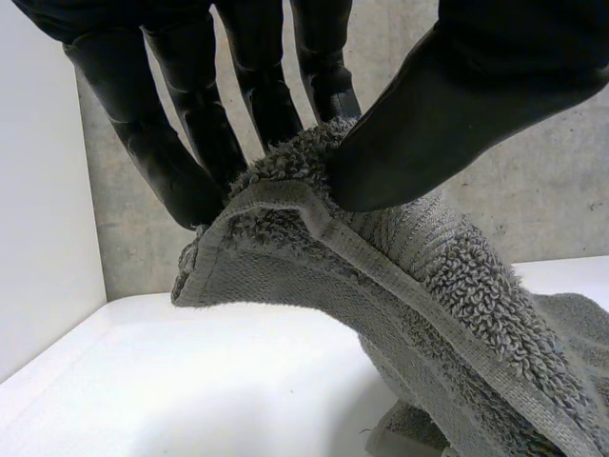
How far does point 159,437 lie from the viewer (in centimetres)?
29.9

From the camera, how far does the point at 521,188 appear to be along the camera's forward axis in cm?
74.3

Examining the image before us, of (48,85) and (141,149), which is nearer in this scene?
(141,149)

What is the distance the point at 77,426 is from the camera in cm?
32.2

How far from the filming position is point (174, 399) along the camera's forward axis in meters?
0.350

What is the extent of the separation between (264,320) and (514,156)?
0.581 m

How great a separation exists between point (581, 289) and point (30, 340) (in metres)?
0.781

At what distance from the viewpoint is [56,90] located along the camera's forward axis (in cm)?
58.0

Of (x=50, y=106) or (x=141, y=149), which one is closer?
(x=141, y=149)

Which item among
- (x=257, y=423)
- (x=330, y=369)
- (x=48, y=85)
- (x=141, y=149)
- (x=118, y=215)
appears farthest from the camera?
(x=118, y=215)

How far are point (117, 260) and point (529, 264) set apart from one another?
0.806 meters

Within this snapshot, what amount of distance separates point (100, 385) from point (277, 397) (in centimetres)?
19.4

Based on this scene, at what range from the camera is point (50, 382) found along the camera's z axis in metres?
0.401

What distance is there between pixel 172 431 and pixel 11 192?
0.371 metres

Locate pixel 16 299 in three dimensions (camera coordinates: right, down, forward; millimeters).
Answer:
(-353, 83, 453)

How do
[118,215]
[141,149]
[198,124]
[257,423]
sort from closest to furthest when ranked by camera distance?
[141,149] → [198,124] → [257,423] → [118,215]

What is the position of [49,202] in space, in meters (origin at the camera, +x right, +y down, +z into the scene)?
(-0.371, -0.043, 0.536)

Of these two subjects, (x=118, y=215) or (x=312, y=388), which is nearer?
(x=312, y=388)

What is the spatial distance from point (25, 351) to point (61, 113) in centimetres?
36.2

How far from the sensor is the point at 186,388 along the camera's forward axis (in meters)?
0.366

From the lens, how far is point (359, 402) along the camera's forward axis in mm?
326

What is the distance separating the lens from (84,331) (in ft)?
1.764

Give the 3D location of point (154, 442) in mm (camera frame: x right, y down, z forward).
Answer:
(-119, 167, 293)
